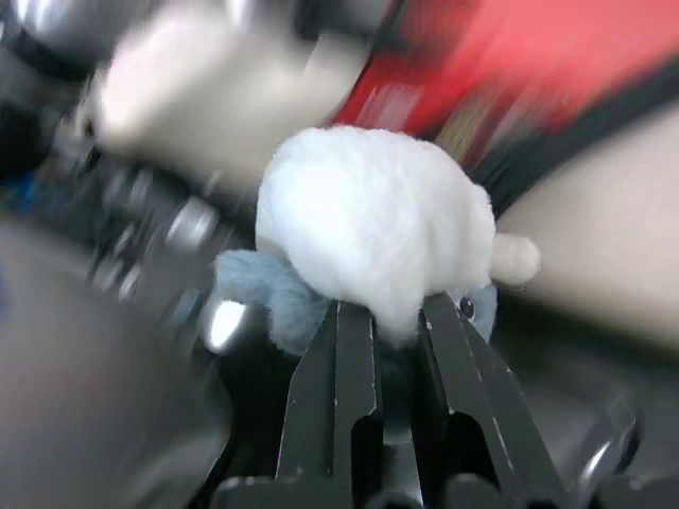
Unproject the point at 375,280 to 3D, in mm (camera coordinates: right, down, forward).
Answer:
(7, 5, 73)

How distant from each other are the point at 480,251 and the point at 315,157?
4.0 centimetres

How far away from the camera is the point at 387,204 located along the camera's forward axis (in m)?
0.079

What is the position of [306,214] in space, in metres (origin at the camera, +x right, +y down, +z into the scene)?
(-0.005, -0.007, 0.079)

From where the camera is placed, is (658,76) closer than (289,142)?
No

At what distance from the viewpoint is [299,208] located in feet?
0.264

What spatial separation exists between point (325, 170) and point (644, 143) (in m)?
0.157

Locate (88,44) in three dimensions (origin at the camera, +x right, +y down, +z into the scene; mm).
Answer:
(-166, -142, 280)

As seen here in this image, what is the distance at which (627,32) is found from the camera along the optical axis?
0.590 feet

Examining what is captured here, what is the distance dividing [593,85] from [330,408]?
7.55 inches

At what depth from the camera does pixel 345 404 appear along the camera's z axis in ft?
0.198

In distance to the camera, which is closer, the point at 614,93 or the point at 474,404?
the point at 474,404

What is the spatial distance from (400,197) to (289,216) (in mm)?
22

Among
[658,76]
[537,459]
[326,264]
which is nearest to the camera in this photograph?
[537,459]

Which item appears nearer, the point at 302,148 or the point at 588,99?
the point at 302,148

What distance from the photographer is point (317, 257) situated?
0.256 ft

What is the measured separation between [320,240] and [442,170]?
0.035 m

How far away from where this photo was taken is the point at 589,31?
18.6 centimetres

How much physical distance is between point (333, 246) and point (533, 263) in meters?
0.076

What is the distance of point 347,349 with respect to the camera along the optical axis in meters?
0.068

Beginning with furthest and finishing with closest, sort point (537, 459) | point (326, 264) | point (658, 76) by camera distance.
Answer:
point (658, 76) → point (326, 264) → point (537, 459)

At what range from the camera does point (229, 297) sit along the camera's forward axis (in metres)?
0.095

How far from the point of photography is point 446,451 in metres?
0.064
